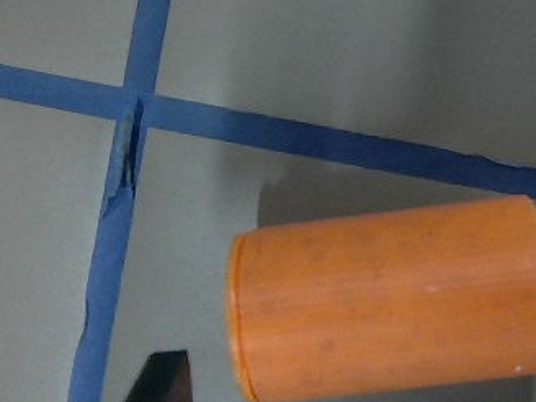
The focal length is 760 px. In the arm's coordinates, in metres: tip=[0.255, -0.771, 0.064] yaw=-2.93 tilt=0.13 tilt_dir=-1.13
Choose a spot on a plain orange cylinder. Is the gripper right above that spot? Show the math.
Plain orange cylinder: pixel (389, 301)
Spot straight below the gripper: (413, 335)
Error right in the picture ≈ -0.005 m
Error up in the picture ≈ 0.008 m
Picture right, in the arm's axes = (cos(yaw), sin(yaw)) = (cos(-2.93), sin(-2.93)) = (-0.978, -0.210)
Picture up, in the arm's axes = (-sin(yaw), cos(yaw)) = (0.210, -0.978)
Move = error right · picture right + error up · picture up = -0.005 · (-0.978, -0.210) + 0.008 · (0.210, -0.978) = (0.007, -0.007) m
Goal = tip + move = (0.255, -0.771) + (0.007, -0.007) = (0.262, -0.778) m
Length of the move = √(0.007² + (-0.007)²) = 0.010 m
Lined up (within 0.02 m)? 0.010 < 0.02, so yes
